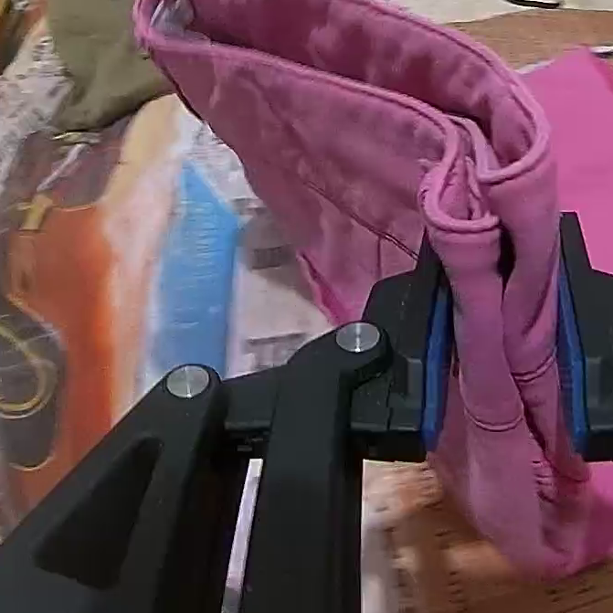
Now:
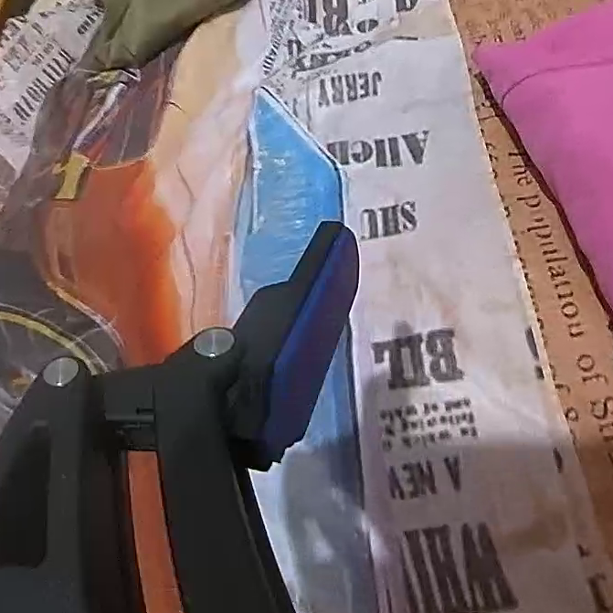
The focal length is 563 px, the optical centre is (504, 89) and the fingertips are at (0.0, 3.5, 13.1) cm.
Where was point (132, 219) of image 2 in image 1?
[83, 250]
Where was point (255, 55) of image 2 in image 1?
[189, 129]
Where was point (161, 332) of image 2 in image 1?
[98, 341]
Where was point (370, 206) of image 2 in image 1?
[259, 245]
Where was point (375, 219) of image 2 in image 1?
[261, 256]
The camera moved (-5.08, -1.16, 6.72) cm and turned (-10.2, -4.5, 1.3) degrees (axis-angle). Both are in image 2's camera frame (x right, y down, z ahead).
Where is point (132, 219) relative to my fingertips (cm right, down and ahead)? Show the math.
Match in image 1: (83, 250)
Lens distortion: too large to triangulate
Estimated depth ~ 24.0 cm
Right of the camera ~ -19.3 cm
Down from the camera ~ 6.8 cm
Offset = (right, down, depth) - fingertips = (-19.3, 6.8, 24.0) - (0.0, 3.5, 13.1) = (-19.3, 3.3, 10.9) cm
Would closing now pinch that exact spot? no
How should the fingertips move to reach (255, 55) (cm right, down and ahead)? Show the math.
Match in image 1: (189, 129)
Lens distortion: too large to triangulate
Estimated depth ~ 30.2 cm
Right of the camera ~ -14.4 cm
Down from the camera ~ -2.0 cm
Offset = (right, down, depth) - fingertips = (-14.4, -2.0, 30.2) - (0.0, 3.5, 13.1) = (-14.4, -5.5, 17.1) cm
Would closing now pinch that exact spot? no
